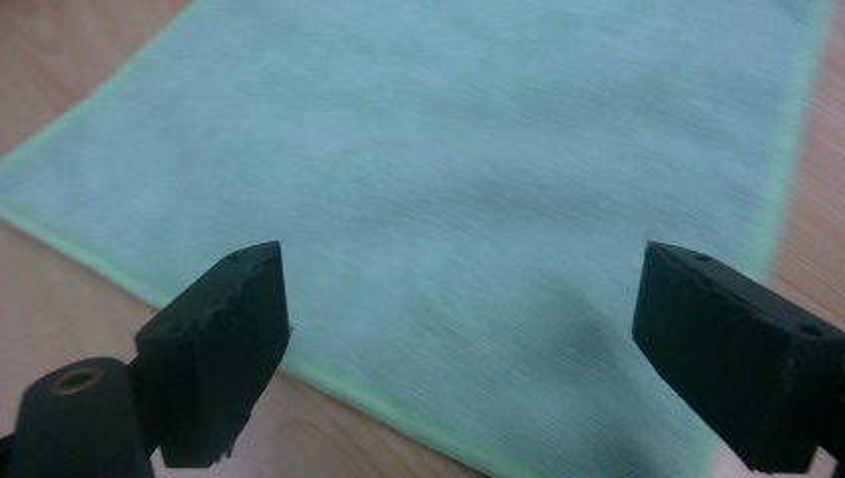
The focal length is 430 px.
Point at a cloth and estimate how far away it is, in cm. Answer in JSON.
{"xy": [479, 180], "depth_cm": 15.2}
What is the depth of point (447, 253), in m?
0.144
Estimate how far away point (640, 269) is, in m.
0.134
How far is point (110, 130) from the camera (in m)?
0.184
